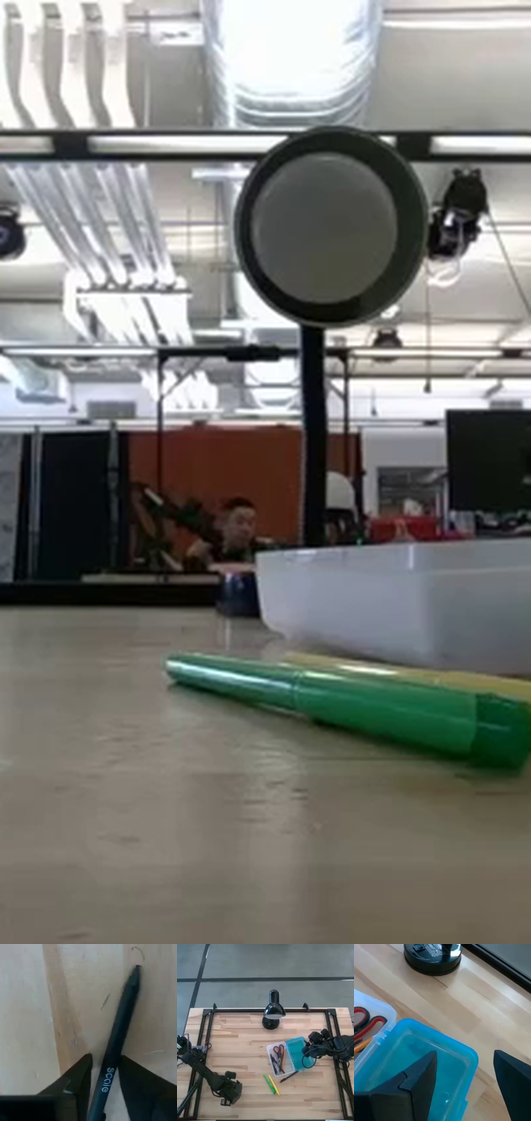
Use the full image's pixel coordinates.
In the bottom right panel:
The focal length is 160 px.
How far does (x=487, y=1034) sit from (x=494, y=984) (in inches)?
5.02

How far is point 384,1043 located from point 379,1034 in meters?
0.02

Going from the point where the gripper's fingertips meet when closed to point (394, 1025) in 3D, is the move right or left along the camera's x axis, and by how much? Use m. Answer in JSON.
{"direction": "left", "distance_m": 0.087}

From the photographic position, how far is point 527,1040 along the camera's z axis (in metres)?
0.28

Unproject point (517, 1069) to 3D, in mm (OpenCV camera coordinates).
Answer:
(36, 18, 74)

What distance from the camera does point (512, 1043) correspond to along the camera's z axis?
0.912 ft

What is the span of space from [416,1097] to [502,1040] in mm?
247

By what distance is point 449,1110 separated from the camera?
8.67 inches

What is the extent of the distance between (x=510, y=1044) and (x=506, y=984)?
0.15 metres

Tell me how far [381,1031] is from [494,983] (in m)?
0.25

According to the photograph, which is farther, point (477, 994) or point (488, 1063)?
point (477, 994)

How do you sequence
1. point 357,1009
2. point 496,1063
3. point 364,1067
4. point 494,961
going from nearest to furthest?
point 496,1063, point 364,1067, point 357,1009, point 494,961

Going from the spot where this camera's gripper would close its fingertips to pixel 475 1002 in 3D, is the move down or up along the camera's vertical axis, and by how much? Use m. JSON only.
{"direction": "up", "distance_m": 0.078}

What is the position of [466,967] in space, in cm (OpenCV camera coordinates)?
(5.4, -14.6, 35.3)

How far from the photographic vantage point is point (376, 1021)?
0.26 metres

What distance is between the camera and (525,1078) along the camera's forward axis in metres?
0.07

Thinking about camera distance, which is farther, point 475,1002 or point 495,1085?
point 475,1002

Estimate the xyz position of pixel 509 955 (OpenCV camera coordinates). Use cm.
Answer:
(75.1, -87.2, 173.6)

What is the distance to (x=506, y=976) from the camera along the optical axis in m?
0.35

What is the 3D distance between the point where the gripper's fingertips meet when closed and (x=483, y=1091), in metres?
0.15

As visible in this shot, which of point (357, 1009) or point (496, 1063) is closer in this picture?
point (496, 1063)

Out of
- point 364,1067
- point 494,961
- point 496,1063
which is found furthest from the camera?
point 494,961

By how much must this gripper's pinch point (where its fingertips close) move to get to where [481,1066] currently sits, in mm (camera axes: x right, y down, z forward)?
(44, 36, 147)

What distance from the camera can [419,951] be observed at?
1.049 feet

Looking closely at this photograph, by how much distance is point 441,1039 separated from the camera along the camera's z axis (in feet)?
0.81

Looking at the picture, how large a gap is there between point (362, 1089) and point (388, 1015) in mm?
109

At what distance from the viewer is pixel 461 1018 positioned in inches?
11.51
